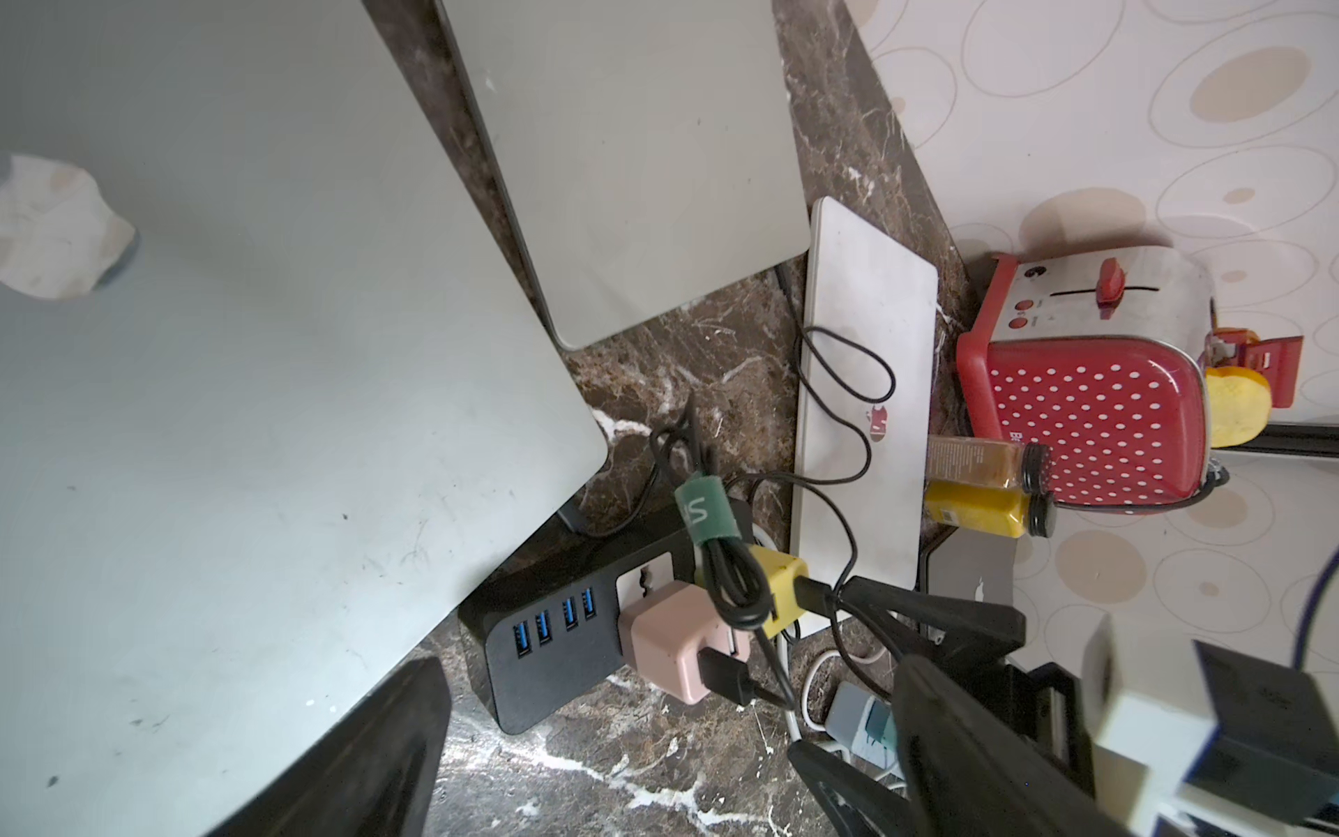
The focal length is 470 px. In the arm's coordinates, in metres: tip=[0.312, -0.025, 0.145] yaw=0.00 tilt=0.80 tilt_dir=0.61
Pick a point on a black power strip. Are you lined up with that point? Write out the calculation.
Black power strip: at (541, 617)
Going straight down, the gripper lands at: (466, 541)
Error right in the picture ≈ 0.025 m
Error up in the picture ≈ -0.031 m
Picture right, in the arm's axes = (cos(yaw), sin(yaw)) = (cos(0.00), sin(0.00)) = (1.000, 0.000)
Picture up, in the arm's axes = (-sin(yaw), cos(yaw)) = (0.000, 1.000)
Move = error right × picture right + error up × picture up = 0.025 × (1.000, 0.000) + (-0.031) × (0.000, 1.000) = (0.025, -0.031) m
Target = tip + move = (0.312, -0.025) + (0.025, -0.031) = (0.337, -0.056) m
Length of the move = √(0.025² + (-0.031)²) = 0.040 m
Lined up (within 0.02 m)? 0.040 ≥ 0.02, so no
